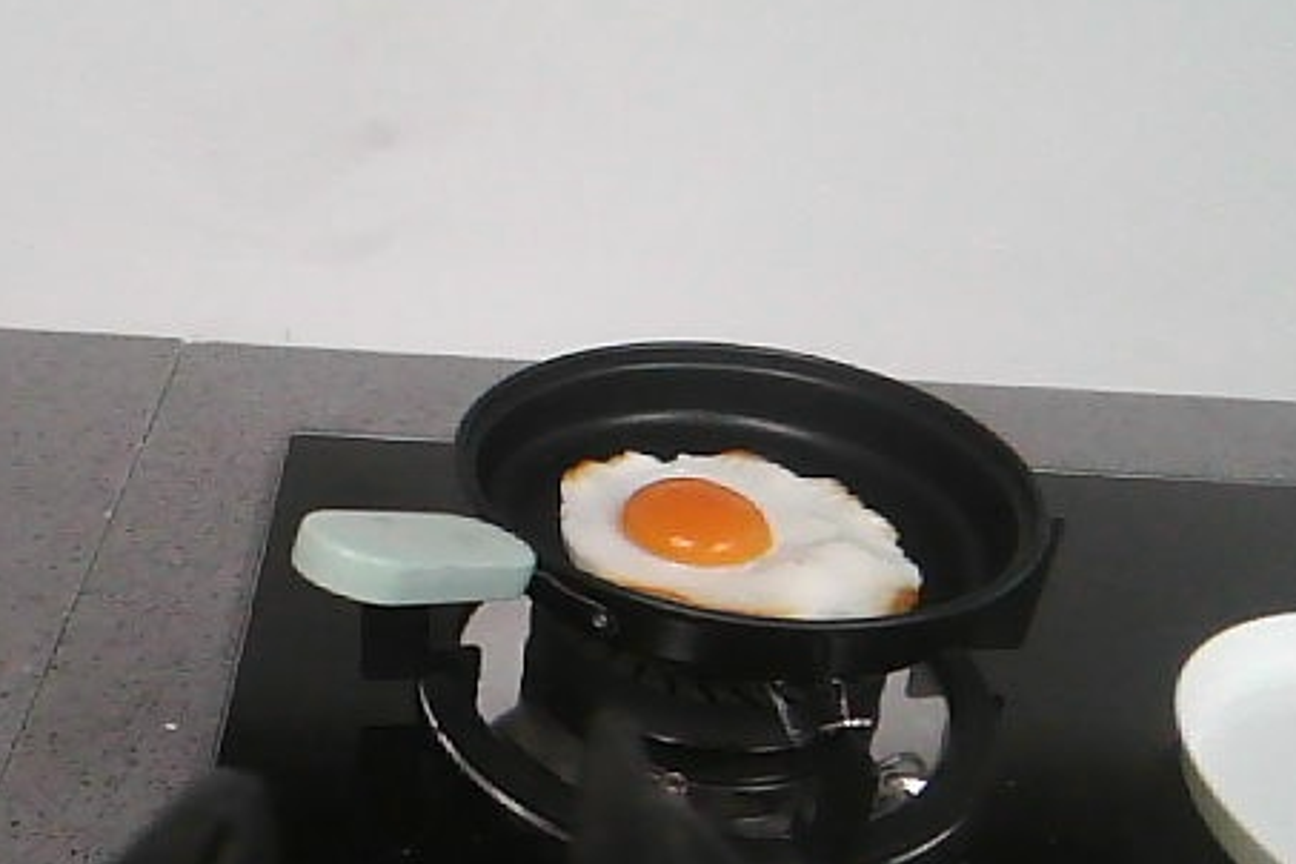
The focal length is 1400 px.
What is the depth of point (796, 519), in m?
0.402
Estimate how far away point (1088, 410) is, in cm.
66.8
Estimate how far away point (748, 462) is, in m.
0.434
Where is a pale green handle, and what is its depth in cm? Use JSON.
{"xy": [367, 556], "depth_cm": 29.2}
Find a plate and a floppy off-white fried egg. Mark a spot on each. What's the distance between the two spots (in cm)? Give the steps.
Plate: at (1268, 693), depth ≈ 44.9 cm
Floppy off-white fried egg: at (722, 530), depth ≈ 39.2 cm
Difference across the image ≈ 19.1 cm
Depth difference = 44.9 - 39.2 = 5.7 cm
Distance = √(difference across the image² + depth difference²) = √(19.1² + 5.7²) = 19.9 cm
